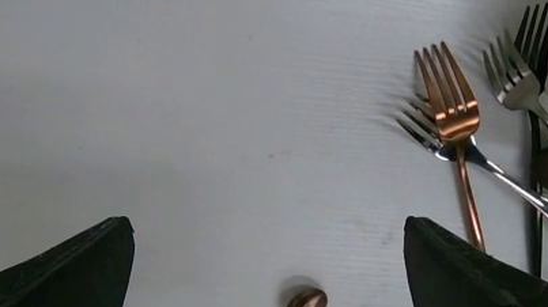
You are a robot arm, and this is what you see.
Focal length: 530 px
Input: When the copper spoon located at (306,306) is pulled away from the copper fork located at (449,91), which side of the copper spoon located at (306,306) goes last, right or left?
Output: right
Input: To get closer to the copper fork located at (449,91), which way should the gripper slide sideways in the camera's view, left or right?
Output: right
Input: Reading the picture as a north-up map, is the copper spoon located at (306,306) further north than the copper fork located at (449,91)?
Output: no
